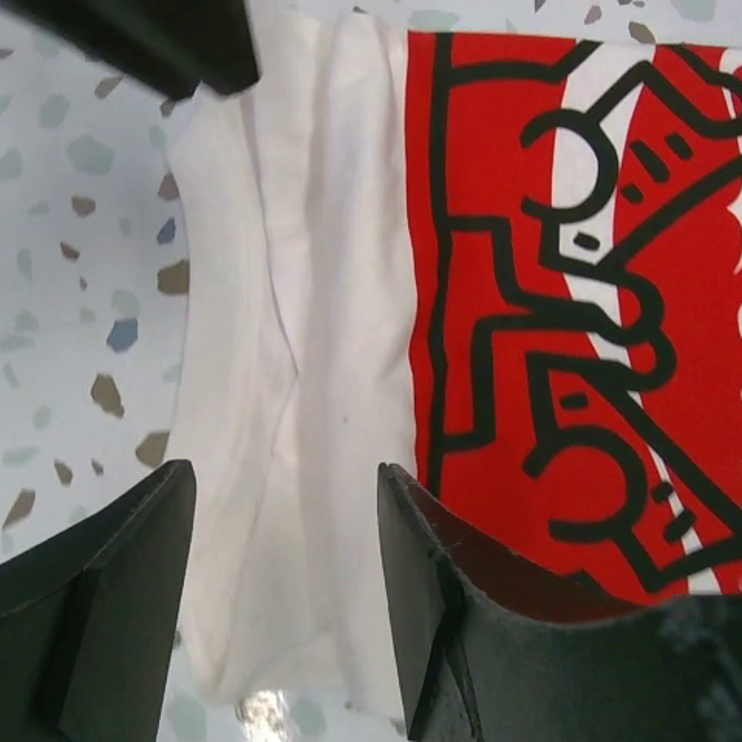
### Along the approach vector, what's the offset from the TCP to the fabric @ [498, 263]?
3.9 inches.

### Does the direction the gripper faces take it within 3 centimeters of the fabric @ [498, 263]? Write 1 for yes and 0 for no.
0

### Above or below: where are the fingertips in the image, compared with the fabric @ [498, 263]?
Below.

